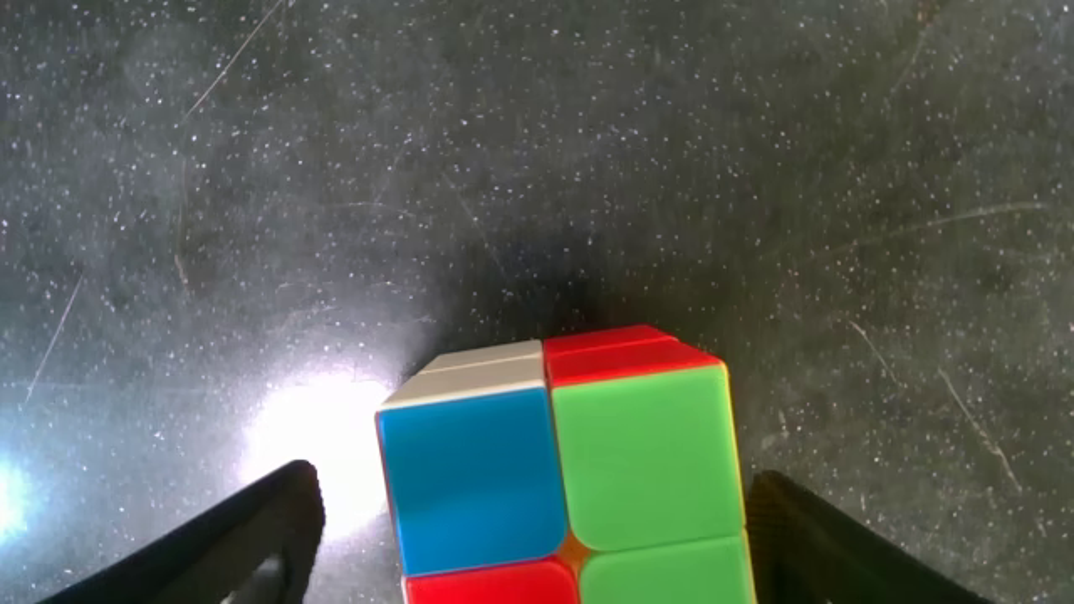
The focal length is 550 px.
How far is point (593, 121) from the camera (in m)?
0.123
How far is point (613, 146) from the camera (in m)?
0.123
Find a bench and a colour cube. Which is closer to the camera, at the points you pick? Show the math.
Bench: at (502, 168), depth ≈ 12.4 cm
Colour cube: at (563, 453), depth ≈ 7.6 cm
Depths: 7.6 < 12.4
Closer: colour cube
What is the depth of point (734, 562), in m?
0.076
